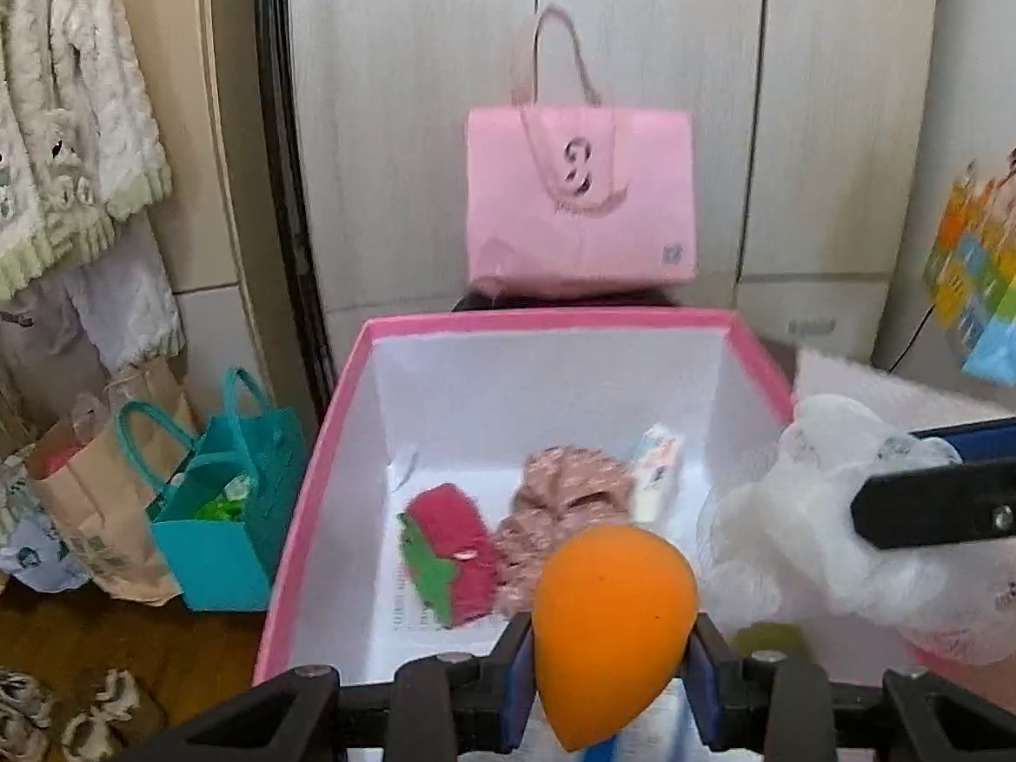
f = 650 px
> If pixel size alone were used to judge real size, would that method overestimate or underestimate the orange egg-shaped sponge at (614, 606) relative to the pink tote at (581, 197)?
overestimate
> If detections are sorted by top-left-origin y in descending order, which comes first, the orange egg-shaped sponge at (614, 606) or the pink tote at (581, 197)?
the orange egg-shaped sponge
